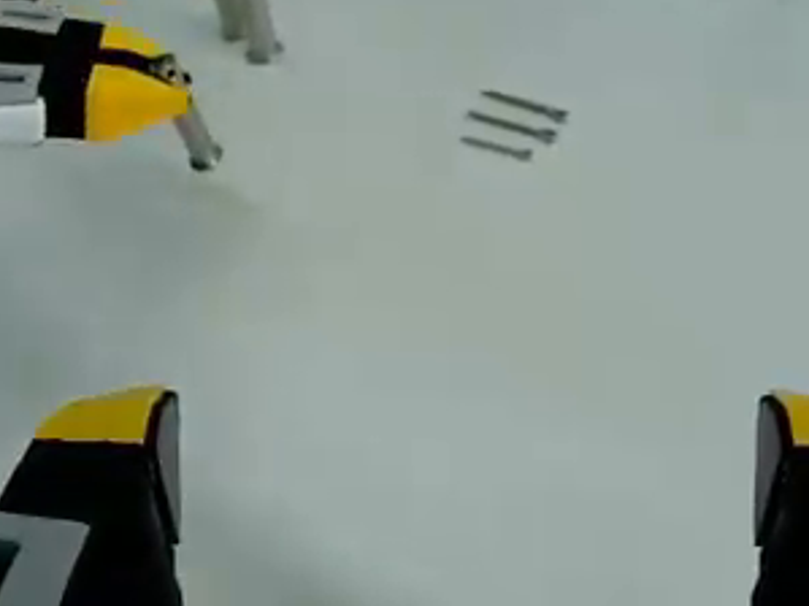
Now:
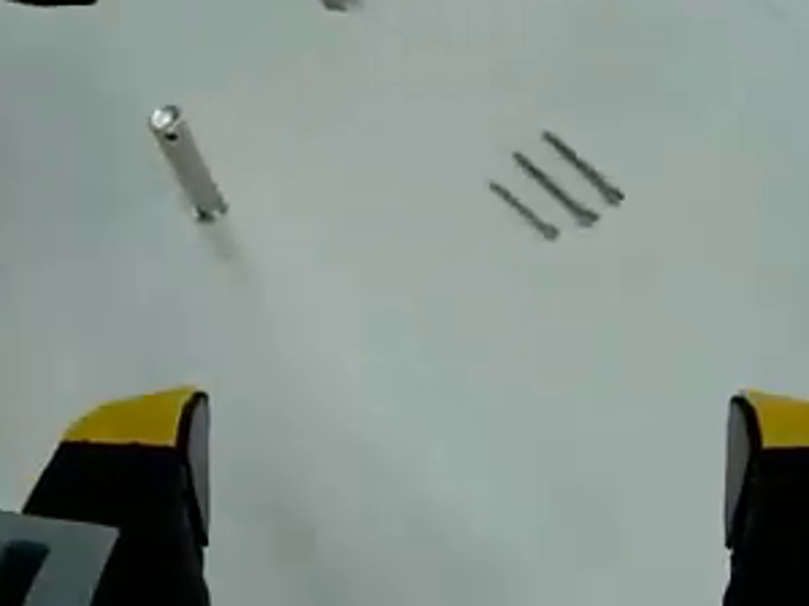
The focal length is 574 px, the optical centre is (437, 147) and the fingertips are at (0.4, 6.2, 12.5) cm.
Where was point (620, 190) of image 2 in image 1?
[562, 110]
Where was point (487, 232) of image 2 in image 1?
[470, 172]
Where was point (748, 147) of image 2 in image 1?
[641, 54]
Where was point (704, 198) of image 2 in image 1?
[627, 97]
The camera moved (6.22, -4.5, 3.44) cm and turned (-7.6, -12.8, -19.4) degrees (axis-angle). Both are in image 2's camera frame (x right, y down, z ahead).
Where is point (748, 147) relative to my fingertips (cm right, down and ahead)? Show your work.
Match in image 1: (641, 54)
Lens distortion: too large to triangulate
Depth ~ 28.2 cm
Right of the camera ~ 17.0 cm
Down from the camera ~ 0.0 cm
From the fingertips = (right, down, depth) - fingertips = (17.0, 0.0, 28.2) - (0.4, 6.2, 12.5) = (16.6, -6.2, 15.7) cm
Would the fingertips close on that exact spot? no
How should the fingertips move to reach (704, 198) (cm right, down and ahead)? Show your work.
Match in image 1: (627, 97)
Lens distortion: too large to triangulate
Depth ~ 26.0 cm
Right of the camera ~ 13.1 cm
Down from the camera ~ 2.6 cm
From the fingertips = (right, down, depth) - fingertips = (13.1, 2.6, 26.0) - (0.4, 6.2, 12.5) = (12.7, -3.6, 13.5) cm
Would the fingertips close on that exact spot? no
